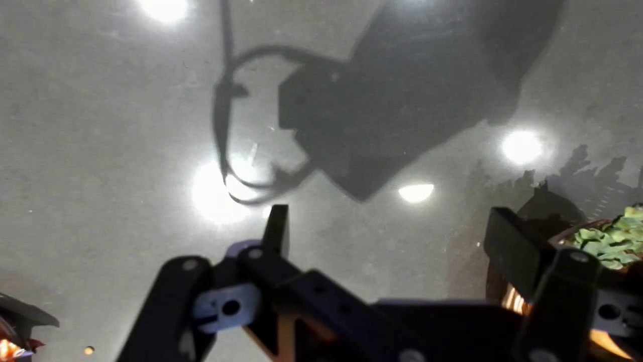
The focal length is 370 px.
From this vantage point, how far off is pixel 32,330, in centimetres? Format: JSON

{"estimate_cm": 28.5}

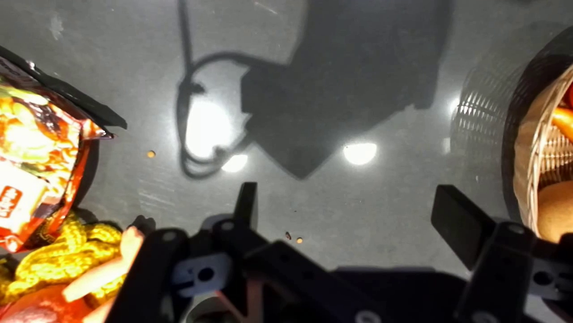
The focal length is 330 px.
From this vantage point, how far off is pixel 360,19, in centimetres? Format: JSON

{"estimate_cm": 28.0}

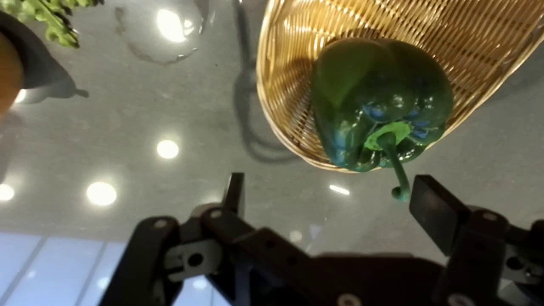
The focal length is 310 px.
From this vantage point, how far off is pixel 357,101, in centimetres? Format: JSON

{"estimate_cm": 17.4}

